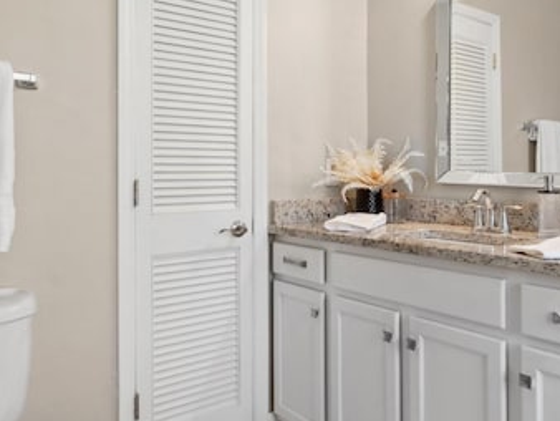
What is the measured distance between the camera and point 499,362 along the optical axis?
4.75 feet

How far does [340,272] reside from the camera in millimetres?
1999

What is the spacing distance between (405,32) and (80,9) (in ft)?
4.40

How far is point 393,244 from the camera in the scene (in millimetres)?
1723

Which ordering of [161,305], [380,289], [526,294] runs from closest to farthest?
[526,294]
[380,289]
[161,305]

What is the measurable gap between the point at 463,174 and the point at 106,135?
1.36 m

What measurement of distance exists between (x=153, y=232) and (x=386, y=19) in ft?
4.68

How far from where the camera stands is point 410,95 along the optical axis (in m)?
2.47

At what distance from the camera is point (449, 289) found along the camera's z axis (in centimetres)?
158

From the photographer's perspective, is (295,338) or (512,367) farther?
(295,338)

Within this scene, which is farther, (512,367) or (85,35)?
(85,35)

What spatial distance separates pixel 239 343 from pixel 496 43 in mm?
1566

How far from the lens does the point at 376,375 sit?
6.16 ft

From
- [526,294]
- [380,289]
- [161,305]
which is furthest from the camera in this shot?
[161,305]

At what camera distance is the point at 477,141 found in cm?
217

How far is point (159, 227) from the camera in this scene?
2.13m

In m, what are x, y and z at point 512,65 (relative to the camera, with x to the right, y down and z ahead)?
(0.89, -0.55, 2.03)

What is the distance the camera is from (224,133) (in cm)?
225

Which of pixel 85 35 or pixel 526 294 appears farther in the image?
pixel 85 35

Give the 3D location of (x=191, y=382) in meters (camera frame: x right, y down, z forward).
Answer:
(-0.32, 0.64, 2.24)

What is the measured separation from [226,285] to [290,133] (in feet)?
2.26

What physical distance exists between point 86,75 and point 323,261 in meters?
1.03

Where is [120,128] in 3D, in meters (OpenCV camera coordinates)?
(-0.54, -0.29, 2.02)
